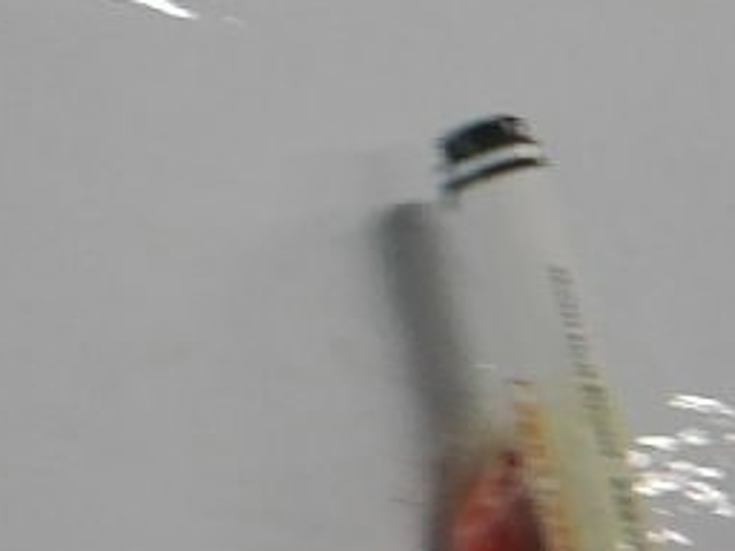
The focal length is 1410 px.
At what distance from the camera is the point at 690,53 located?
0.878ft

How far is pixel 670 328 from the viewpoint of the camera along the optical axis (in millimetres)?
253

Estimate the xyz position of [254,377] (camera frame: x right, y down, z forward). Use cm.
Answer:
(-1.7, 1.5, 20.9)

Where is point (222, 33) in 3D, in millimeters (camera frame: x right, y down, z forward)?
(-22, -37, 219)

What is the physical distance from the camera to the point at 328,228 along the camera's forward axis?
221 millimetres

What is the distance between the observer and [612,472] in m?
0.202

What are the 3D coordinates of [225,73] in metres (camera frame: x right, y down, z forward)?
(-0.022, -0.031, 0.218)

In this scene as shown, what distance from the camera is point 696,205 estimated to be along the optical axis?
26.1cm

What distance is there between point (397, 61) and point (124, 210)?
2.19 inches

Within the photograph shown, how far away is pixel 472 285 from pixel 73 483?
2.49 inches

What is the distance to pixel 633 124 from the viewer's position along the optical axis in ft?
0.844

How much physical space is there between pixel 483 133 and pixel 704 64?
0.268 feet

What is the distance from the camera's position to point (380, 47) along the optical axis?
233 mm

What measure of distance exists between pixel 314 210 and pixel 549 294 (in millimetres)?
40

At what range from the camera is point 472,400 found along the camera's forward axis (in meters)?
0.228

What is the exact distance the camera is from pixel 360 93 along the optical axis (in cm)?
22.9

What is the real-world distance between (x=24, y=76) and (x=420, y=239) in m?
0.067

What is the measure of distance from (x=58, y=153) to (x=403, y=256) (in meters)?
0.057
